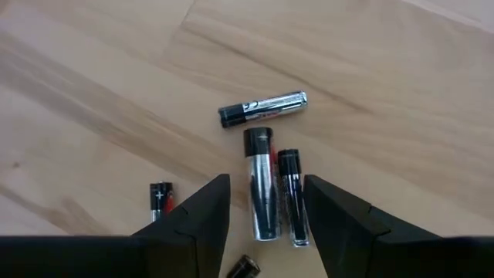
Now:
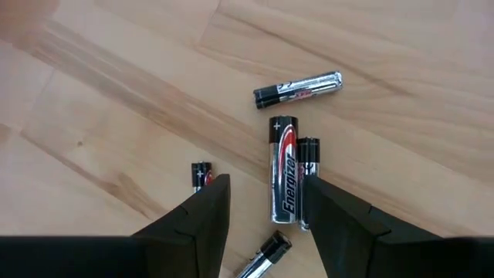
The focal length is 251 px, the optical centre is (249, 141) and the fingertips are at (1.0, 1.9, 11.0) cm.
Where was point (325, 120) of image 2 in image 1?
[291, 138]
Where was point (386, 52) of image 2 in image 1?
[345, 72]
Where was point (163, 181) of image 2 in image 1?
[116, 205]
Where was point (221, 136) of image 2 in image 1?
[184, 155]
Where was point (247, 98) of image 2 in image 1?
[212, 116]
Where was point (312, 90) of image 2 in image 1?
[278, 109]
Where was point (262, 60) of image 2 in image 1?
[227, 78]
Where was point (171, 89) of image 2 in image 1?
[129, 104]
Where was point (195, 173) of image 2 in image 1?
[154, 194]
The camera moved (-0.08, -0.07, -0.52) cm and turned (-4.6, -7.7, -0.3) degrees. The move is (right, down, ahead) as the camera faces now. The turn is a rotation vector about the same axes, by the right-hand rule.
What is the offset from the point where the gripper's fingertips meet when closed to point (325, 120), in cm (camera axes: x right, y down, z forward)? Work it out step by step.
Match in image 1: (291, 138)
Lens distortion: small
Without the rotation = (291, 138) rotated by (4.6, 7.7, 0.3) degrees = (327, 118)
Shift in x = 327 - 325 = 2 px, too small to triangulate
Depth by eye: about 12.6 cm
Right of the camera = (x - centre x) * depth / focal length = (325 - 249) * 12.6 / 251 = 3.8 cm
Down from the camera = (y - centre y) * depth / focal length = (120 - 141) * 12.6 / 251 = -1.1 cm
Offset = (right, down, depth) - fingertips = (3.8, -1.1, 12.6) - (1.0, 1.9, 11.0) = (2.8, -3.0, 1.6) cm
Between the fingers? no
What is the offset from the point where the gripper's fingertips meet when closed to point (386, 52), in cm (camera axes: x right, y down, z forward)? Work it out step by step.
Match in image 1: (345, 72)
Lens distortion: small
Without the rotation = (345, 72) rotated by (4.6, 7.7, 0.3) degrees = (390, 45)
Shift in y = 45 - 52 = -7 px, too small to triangulate
Depth by eye: about 12.5 cm
Right of the camera = (x - centre x) * depth / focal length = (386 - 249) * 12.5 / 251 = 6.8 cm
Down from the camera = (y - centre y) * depth / focal length = (52 - 141) * 12.5 / 251 = -4.4 cm
Offset = (right, down, depth) - fingertips = (6.8, -4.4, 12.5) - (1.0, 1.9, 11.0) = (5.8, -6.3, 1.5) cm
Between the fingers? no
